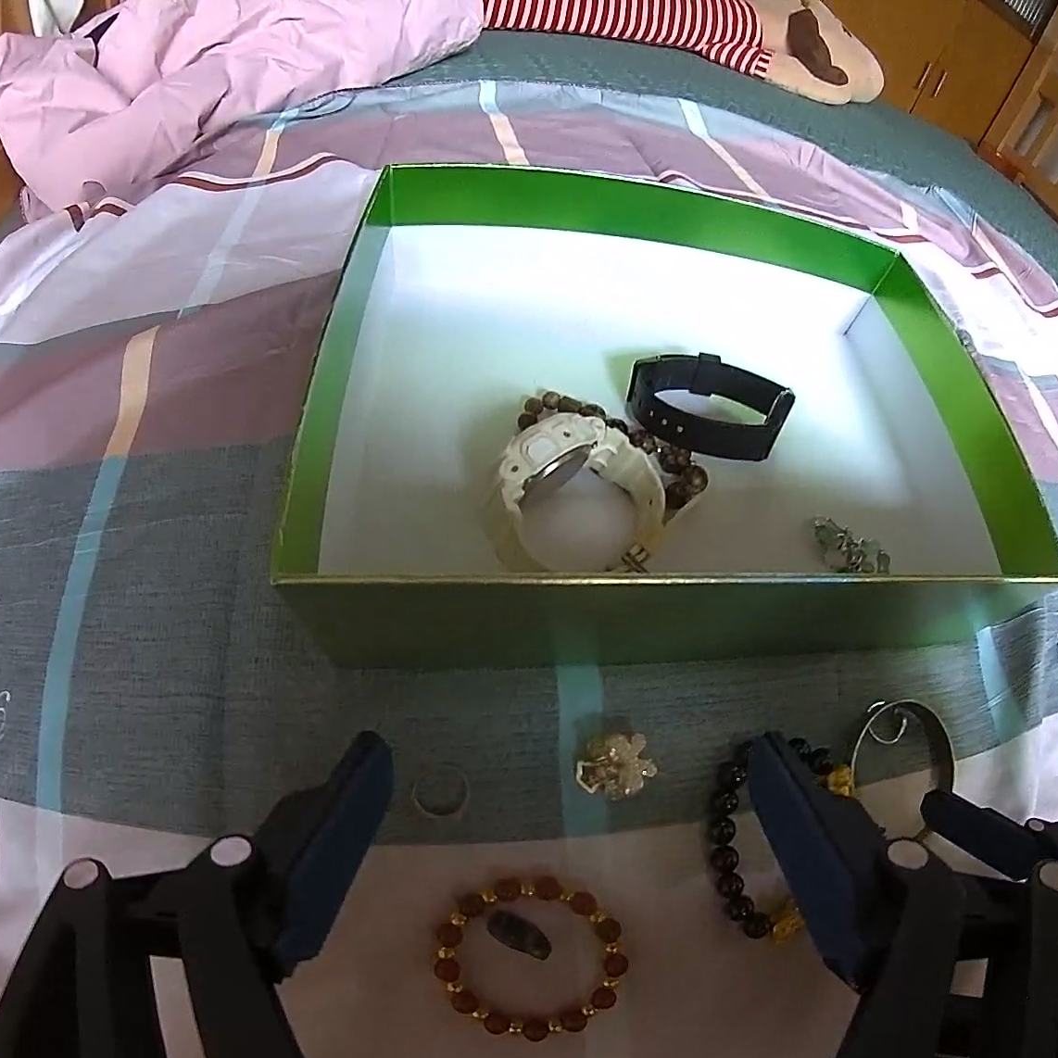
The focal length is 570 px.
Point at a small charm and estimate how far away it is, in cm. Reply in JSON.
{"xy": [615, 767], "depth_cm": 17.3}
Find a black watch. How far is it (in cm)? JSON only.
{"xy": [703, 373], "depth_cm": 24.6}
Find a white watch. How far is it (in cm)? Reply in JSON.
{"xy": [548, 453], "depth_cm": 18.0}
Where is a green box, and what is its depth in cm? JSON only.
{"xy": [425, 621], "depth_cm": 14.2}
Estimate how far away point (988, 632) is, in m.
0.234
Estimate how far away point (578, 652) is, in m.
0.178
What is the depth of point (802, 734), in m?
0.198
